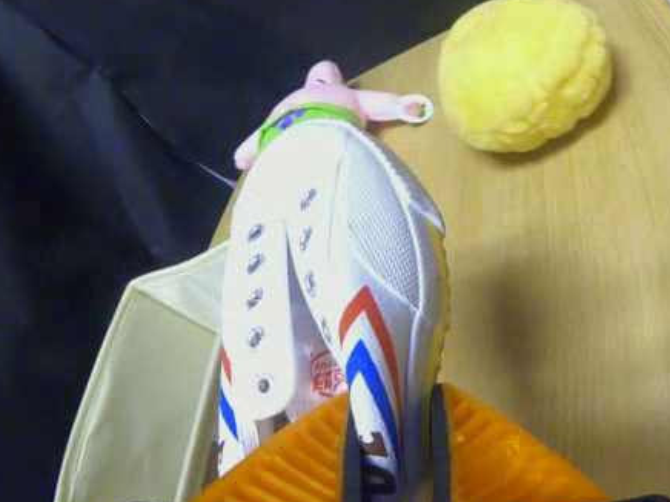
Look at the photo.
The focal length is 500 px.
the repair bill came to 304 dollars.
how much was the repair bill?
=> 304 dollars
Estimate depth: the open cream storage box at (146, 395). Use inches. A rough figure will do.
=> About 16 in from the camera.
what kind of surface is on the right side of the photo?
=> a light wood-look tabletop
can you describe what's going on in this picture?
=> an orange gripper is at the bottom of the view, holding a white shoe with red and blue stripes over a light wooden surface. a pink plush toy and a fluffy yellow ball are further back, and a cream-coloured box sits on the left. the background on the left is dark fabric.
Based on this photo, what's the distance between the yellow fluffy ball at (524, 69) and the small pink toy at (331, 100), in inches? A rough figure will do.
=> The distance is about 11 in.
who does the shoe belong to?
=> i can't tell from the photo who owns it.
